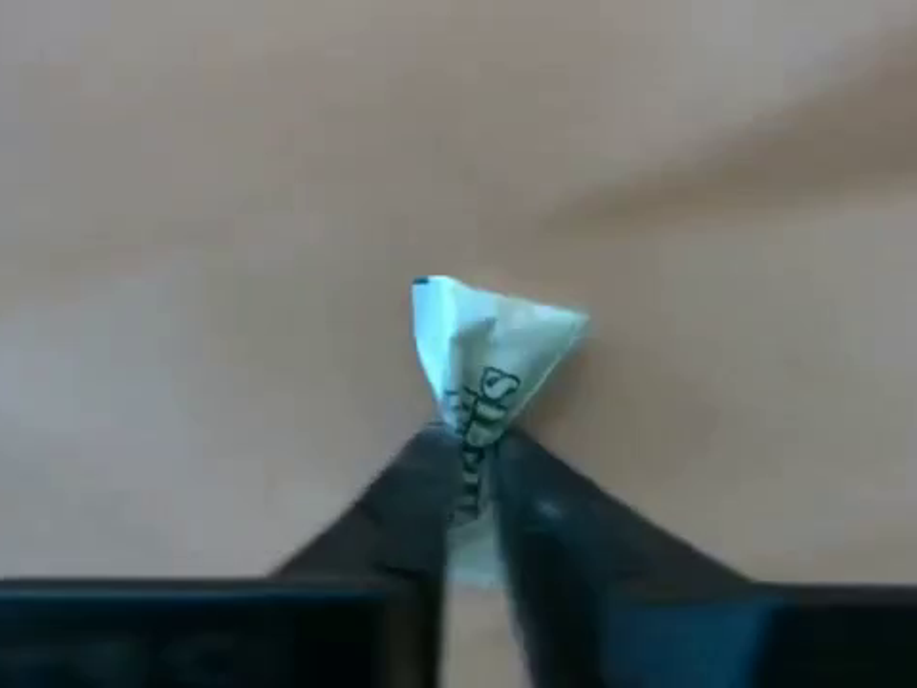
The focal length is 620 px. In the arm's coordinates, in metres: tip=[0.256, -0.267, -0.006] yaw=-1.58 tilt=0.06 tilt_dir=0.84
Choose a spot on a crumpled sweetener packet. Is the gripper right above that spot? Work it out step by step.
Crumpled sweetener packet: at (491, 362)
Where the gripper would land: (478, 457)
Error right in the picture ≈ 0.001 m
Error up in the picture ≈ 0.023 m
Picture right, in the arm's axes = (cos(yaw), sin(yaw)) = (cos(-1.58), sin(-1.58)) = (-0.009, -1.000)
Picture up, in the arm's axes = (-sin(yaw), cos(yaw)) = (1.000, -0.009)
Move = error right × picture right + error up × picture up = 0.001 × (-0.009, -1.000) + 0.023 × (1.000, -0.009) = (0.023, -0.001) m
Goal = tip + move = (0.256, -0.267) + (0.023, -0.001) = (0.279, -0.268) m
Distance to move = √(0.023² + (-0.001)²) = 0.023 m
Lined up (within 0.02 m)? 0.023 ≥ 0.02, so no
